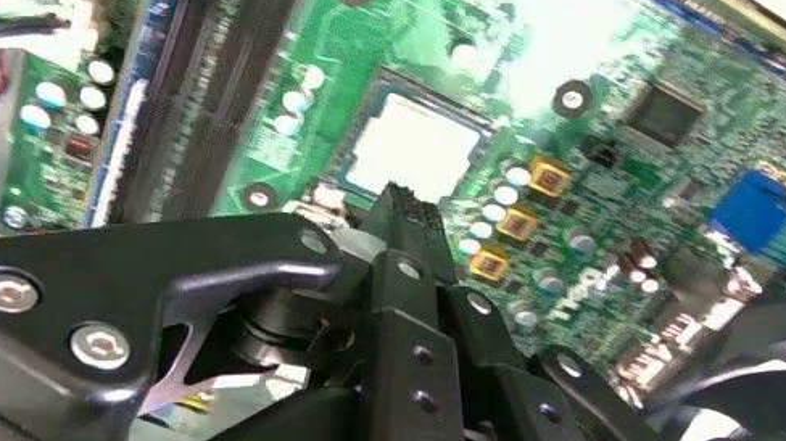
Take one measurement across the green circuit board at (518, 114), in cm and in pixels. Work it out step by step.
Real size ≈ 15.4 cm
Endpoints: (295, 15), (716, 203)
Size in the image = √((716 - 295)² + (203 - 15)²) = 461 px
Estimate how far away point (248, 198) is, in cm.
21.9
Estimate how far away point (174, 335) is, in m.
0.098
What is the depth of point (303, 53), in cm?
19.2
